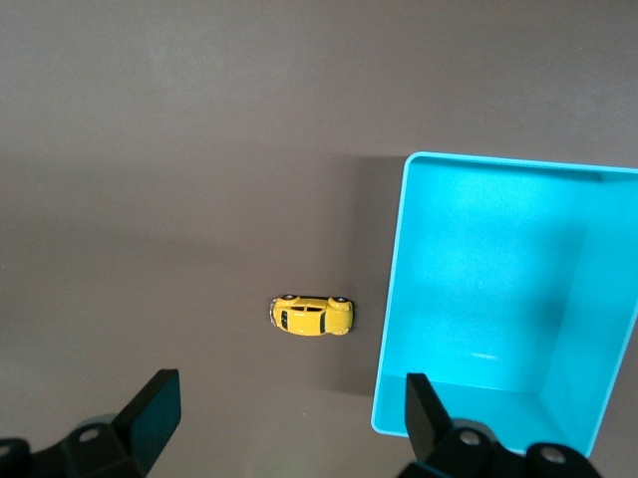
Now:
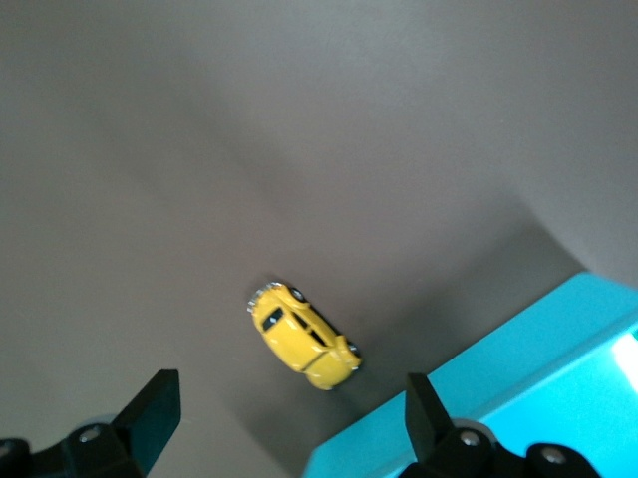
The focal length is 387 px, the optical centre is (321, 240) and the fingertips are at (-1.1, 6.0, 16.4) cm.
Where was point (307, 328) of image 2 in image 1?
[304, 308]
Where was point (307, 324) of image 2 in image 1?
[303, 307]
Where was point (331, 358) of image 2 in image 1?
[333, 313]
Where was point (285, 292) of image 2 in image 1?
[281, 301]
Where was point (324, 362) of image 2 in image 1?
[331, 318]
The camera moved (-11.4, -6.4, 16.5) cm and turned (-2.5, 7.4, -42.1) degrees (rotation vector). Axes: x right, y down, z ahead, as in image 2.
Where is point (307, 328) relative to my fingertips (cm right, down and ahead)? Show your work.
In image 1: (304, 308)
Lens distortion: small
With the camera's turn undone = (304, 308) rotated by (2.5, -7.4, 42.1) degrees = (222, 246)
Disparity in x = 222 - 307 = -85 px
Pixels from centre = 222 - 321 = -99 px
Depth = (focal length × move right - pixels from centre × move ahead) / disparity = (387 × (-11.4) - (-99) × 16.5) / (-85) = (-4411.8 - (-1633.5)) / (-85) = -2778.3 / (-85) = 32.7 cm
Right of the camera = (x - centre x) × depth / focal length = (307 - 321) × 32.7 / 387 = -1.2 cm
Down from the camera = (y - centre y) × depth / focal length = (328 - 240) × 32.7 / 387 = 7.4 cm
Offset = (right, down, depth) - fingertips = (-1.2, 7.4, 32.7) - (-1.1, 6.0, 16.4) = (-0.1, 1.4, 16.3) cm
Between the fingers? no
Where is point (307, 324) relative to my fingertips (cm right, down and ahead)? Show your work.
In image 1: (303, 307)
Lens distortion: small
With the camera's turn undone = (303, 307) rotated by (2.5, -7.4, 42.1) degrees = (222, 245)
Disparity in x = 222 - 307 = -85 px
Pixels from centre = 222 - 321 = -99 px
Depth = (focal length × move right - pixels from centre × move ahead) / disparity = (387 × (-11.4) - (-99) × 16.5) / (-85) = (-4411.8 - (-1633.5)) / (-85) = -2778.3 / (-85) = 32.7 cm
Right of the camera = (x - centre x) × depth / focal length = (307 - 321) × 32.7 / 387 = -1.2 cm
Down from the camera = (y - centre y) × depth / focal length = (324 - 240) × 32.7 / 387 = 7.1 cm
Offset = (right, down, depth) - fingertips = (-1.2, 7.1, 32.7) - (-1.1, 6.0, 16.4) = (-0.1, 1.1, 16.3) cm
Between the fingers? no
